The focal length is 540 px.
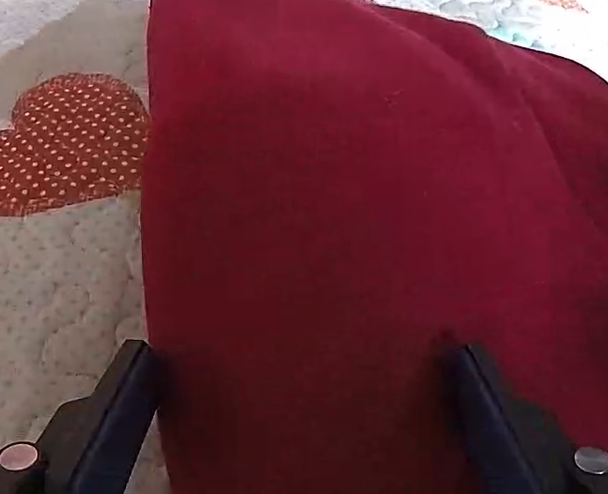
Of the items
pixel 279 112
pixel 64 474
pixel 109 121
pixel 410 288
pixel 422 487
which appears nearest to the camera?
pixel 64 474

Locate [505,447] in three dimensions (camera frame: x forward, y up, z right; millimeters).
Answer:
(84, -35, 35)

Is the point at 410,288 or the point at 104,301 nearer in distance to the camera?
the point at 410,288

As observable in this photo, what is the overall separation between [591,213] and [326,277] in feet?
0.297

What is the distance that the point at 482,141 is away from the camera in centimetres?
15.1

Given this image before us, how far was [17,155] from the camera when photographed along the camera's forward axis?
0.203m

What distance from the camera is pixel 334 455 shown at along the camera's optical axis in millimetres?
105

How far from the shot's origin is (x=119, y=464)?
8.8 cm

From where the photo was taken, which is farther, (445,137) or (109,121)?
(109,121)

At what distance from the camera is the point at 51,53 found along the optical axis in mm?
248

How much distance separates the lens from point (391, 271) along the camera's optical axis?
0.411ft

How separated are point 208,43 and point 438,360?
4.78 inches

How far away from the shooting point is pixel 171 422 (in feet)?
0.375

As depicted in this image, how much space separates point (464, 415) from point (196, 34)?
14.4cm

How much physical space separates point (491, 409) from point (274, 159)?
81mm

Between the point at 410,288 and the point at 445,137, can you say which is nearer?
the point at 410,288

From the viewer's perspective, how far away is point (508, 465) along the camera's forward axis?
8.2 cm

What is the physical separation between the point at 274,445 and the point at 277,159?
0.231 feet

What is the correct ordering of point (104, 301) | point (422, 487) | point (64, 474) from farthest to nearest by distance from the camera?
point (104, 301) > point (422, 487) > point (64, 474)

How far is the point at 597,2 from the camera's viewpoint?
37.5cm

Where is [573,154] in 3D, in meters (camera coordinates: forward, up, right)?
(0.162, 0.030, 0.089)

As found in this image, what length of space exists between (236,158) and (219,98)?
2.3 cm

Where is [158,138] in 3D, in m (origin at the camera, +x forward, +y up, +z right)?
(0.147, 0.030, -0.041)
